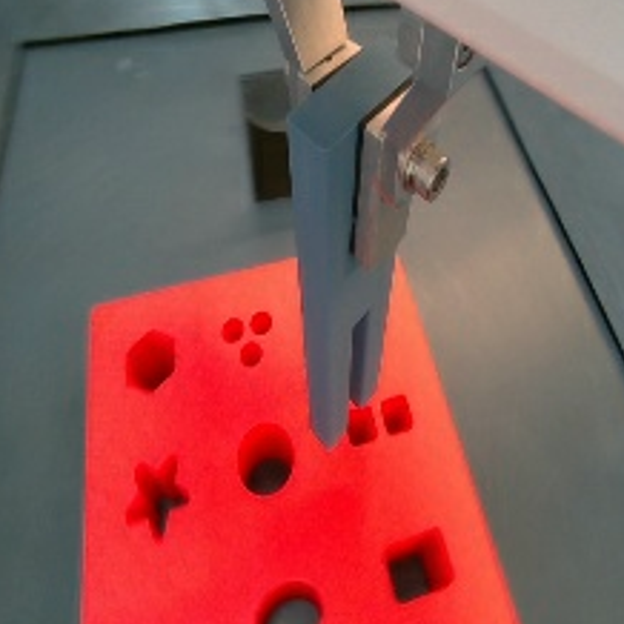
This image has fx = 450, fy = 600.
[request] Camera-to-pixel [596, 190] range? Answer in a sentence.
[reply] In this image, the depth of pixel [596, 190] is roughly 0.407 m.
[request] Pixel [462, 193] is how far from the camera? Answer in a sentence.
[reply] Judging by eye, pixel [462, 193] is 0.446 m from the camera.
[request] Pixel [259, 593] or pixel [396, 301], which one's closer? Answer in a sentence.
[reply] Pixel [396, 301] and pixel [259, 593] differ in depth, and the closer of them is pixel [259, 593].
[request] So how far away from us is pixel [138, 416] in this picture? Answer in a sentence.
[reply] Pixel [138, 416] lies at roughly 0.289 m from the camera.
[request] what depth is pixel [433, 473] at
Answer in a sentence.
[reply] Judging by eye, pixel [433, 473] is 0.276 m from the camera.
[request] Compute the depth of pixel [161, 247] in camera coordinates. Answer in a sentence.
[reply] Measured from the camera, pixel [161, 247] is 0.412 m away.
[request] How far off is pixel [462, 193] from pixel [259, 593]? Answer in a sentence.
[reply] The straight-line distance between pixel [259, 593] and pixel [462, 193] is 0.338 m.
